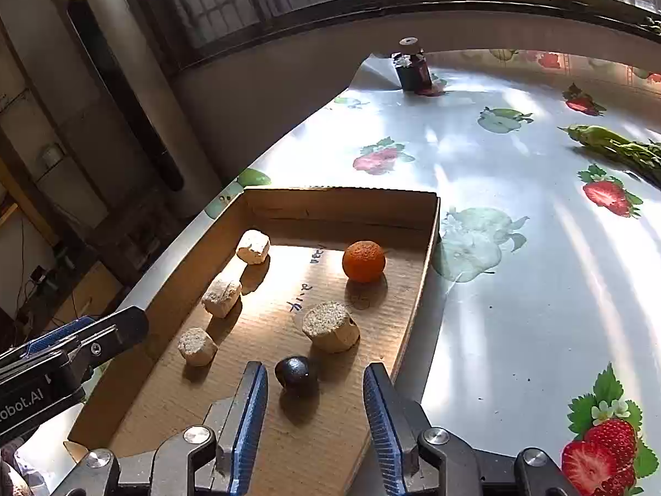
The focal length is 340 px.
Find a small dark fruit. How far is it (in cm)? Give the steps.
Pixel: (294, 373)
Endpoints: (296, 355), (296, 393)
Apparent size = 393 - 355 = 38 px
Actual size ≈ 2.4 cm
Depth = focal length · actual size / apparent size = 340 · 2.4 / 38 = 21.5 cm
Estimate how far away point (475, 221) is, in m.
0.260
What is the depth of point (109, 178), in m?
1.569
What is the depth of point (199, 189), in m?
1.849
